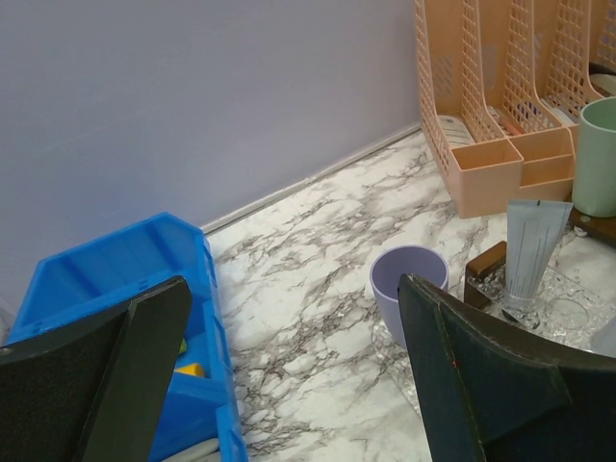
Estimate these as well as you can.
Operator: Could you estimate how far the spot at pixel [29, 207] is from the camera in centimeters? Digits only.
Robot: 58.1
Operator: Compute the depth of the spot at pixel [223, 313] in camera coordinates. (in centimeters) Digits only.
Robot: 54.9
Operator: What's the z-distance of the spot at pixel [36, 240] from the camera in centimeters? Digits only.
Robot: 61.0
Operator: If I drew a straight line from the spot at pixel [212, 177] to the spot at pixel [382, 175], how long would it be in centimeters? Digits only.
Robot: 31.6
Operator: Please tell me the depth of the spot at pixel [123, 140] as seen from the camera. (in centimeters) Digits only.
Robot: 59.1
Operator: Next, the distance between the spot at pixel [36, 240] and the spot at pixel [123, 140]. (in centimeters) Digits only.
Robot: 22.2
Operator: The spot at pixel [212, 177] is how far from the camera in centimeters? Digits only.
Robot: 69.0
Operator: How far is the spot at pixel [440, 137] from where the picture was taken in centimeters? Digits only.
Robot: 62.4
